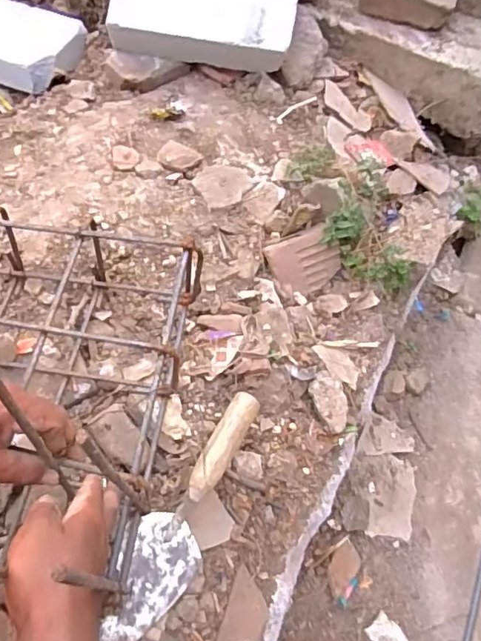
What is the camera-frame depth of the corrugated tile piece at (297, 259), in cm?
79.6
